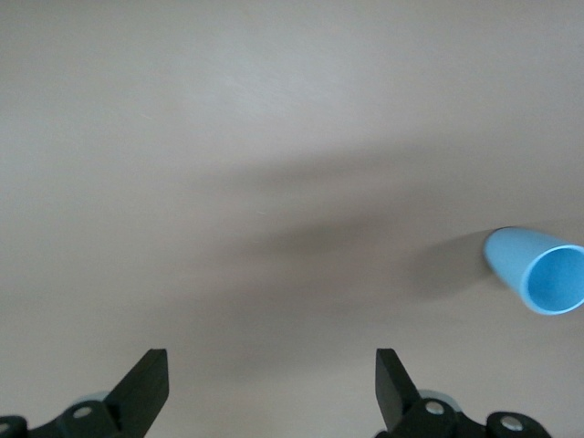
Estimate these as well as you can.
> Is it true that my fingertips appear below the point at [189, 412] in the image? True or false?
False.
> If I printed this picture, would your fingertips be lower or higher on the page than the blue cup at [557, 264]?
In the picture, the fingertips appear lower than the blue cup at [557, 264].
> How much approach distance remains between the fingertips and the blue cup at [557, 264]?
I'd say 24.5 cm.
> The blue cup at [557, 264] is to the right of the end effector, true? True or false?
true
